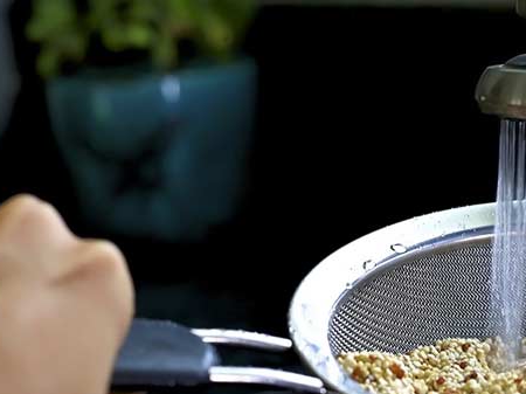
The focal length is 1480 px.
distance from camera to the teal ceramic pot @ (157, 145) (cm)	103.6
the teal ceramic pot @ (157, 145)_width (cm)	13.5
